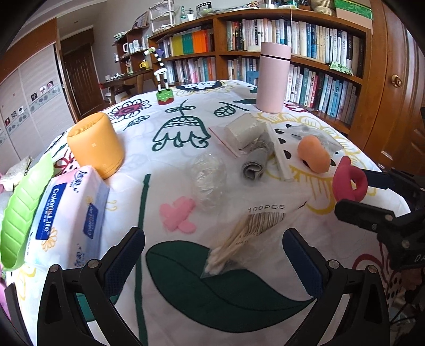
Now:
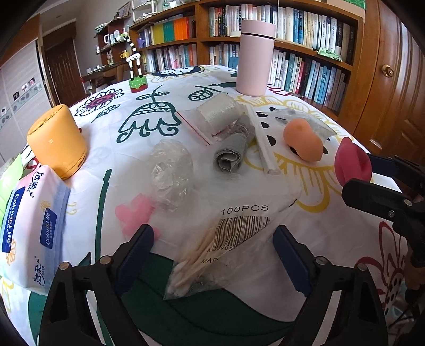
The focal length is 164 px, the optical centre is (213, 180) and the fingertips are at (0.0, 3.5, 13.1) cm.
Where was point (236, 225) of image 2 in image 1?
[260, 219]
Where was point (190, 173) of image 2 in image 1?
[225, 179]
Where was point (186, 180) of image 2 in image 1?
[222, 184]
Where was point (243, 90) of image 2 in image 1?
[263, 108]
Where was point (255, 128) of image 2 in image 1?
[274, 143]
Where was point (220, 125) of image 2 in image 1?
[245, 141]
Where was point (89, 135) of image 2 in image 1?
[122, 142]
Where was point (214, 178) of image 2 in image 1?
[241, 184]
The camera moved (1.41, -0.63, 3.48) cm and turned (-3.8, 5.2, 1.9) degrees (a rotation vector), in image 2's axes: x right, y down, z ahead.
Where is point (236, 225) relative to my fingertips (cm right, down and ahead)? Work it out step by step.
Match in image 1: (260, 219)
Lens distortion: small
Corrected for the turn = (260, 219) rotated by (3.8, -5.2, -1.9) degrees = (245, 206)
Disparity in y = 206 − 225 = -19 px
Pixels from centre = 206 − 180 = 26 px
Depth = (focal length × move down − pixels from centre × move ahead) ÷ disparity = (164 × (-0.63) − 26 × 3.48) ÷ (-19) = (-103.32 − 90.48) ÷ (-19) = -193.8 ÷ (-19) = 10.2 cm
Right of the camera = (x − centre x) × depth ÷ focal length = (236 − 213) × 10.2 ÷ 164 = 1.4 cm
Down from the camera = (y − centre y) × depth ÷ focal length = (225 − 180) × 10.2 ÷ 164 = 2.8 cm
From the fingertips = (right, down, depth) − fingertips = (1.4, 2.8, 10.2) − (0.0, 3.5, 13.1) = (1.4, -0.7, -2.9) cm
Between the fingers? maybe
